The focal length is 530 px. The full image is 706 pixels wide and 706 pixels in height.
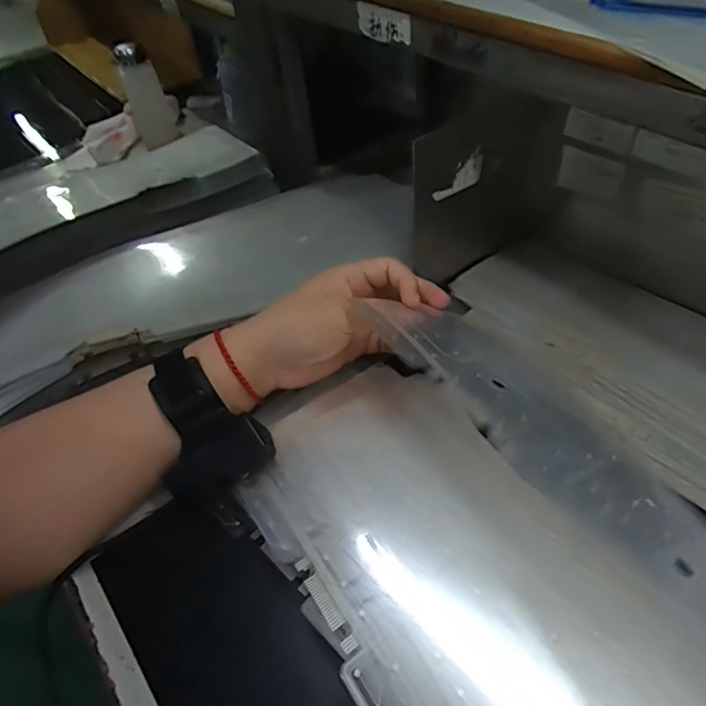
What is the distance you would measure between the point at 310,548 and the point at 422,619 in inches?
2.99

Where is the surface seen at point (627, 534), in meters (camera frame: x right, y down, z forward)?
(0.127, 0.084, 0.245)

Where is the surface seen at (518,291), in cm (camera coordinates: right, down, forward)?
(16.8, -6.3, 54.0)

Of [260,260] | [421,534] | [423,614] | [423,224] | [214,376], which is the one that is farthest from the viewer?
[260,260]

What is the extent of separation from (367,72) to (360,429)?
1.745 feet

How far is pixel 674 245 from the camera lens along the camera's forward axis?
0.450m

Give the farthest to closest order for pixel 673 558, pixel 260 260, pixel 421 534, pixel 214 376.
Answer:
pixel 260 260 → pixel 214 376 → pixel 421 534 → pixel 673 558

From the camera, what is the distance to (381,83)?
72.5 cm

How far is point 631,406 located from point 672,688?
200 mm

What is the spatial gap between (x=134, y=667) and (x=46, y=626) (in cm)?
28.5

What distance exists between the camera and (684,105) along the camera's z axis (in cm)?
26.2

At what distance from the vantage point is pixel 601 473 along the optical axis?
27.0cm

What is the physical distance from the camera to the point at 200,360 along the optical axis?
361 mm

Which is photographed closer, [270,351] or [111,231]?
[270,351]

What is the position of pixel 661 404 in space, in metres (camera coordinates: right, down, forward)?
(0.233, 0.039, 0.400)

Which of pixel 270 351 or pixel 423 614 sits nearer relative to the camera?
pixel 423 614

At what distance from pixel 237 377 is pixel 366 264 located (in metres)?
0.123

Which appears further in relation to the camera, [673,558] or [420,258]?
[420,258]

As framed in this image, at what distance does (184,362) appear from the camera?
0.363 metres

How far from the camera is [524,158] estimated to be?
502mm

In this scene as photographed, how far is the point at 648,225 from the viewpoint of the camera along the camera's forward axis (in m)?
0.464

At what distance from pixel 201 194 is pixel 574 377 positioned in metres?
0.427

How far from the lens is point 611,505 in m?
0.253
